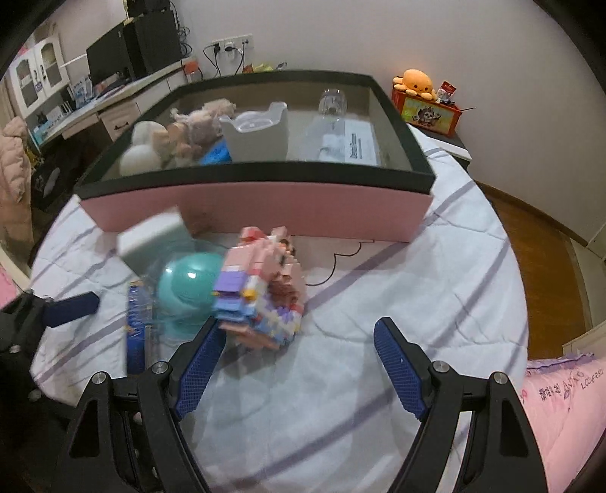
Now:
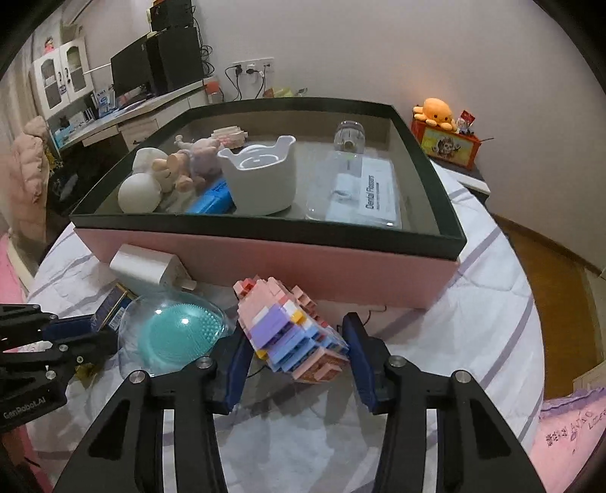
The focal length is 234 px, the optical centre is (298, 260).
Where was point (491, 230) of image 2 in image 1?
[465, 182]
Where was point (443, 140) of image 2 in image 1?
[424, 109]
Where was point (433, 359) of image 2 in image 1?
[418, 282]
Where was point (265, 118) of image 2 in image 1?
[252, 90]
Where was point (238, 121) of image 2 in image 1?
[227, 94]
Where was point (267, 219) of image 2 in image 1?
[268, 162]
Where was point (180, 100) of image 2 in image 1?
[160, 82]
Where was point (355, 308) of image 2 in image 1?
[347, 242]
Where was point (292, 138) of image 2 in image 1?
[284, 104]
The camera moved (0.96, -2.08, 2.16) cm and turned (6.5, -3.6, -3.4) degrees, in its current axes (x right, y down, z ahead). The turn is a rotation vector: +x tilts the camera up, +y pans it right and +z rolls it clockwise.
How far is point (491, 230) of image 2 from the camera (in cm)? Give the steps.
In image 1: (465, 182)
Lens distortion: too large to triangulate
Estimated depth ≈ 16.4 cm
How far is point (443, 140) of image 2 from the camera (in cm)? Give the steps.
In image 1: (424, 109)
Lens distortion: too large to triangulate
Estimated depth ≈ 78.3 cm
